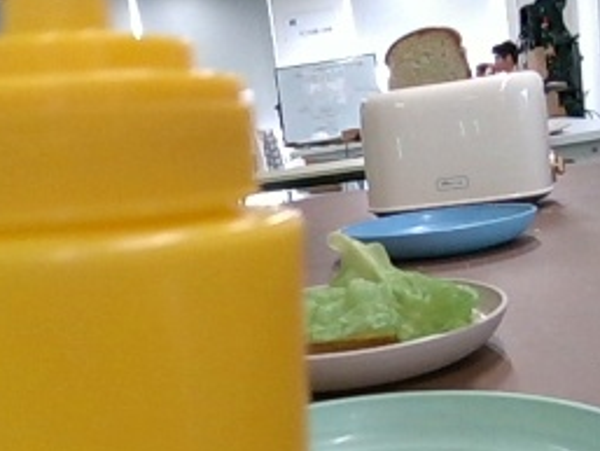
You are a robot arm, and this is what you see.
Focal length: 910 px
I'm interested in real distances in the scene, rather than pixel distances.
spatial distance the spot at [419, 169] to the spot at [528, 80] ... 17.7 centimetres
deeper object, the spot at [3, 344] vs the spot at [528, 80] ... The spot at [528, 80]
the spot at [421, 403]/the spot at [194, 389] farther from lens ... The spot at [421, 403]
nearer the camera, the spot at [419, 169] or the spot at [190, 265] ... The spot at [190, 265]
depth at the spot at [456, 304] ... 49.8 centimetres
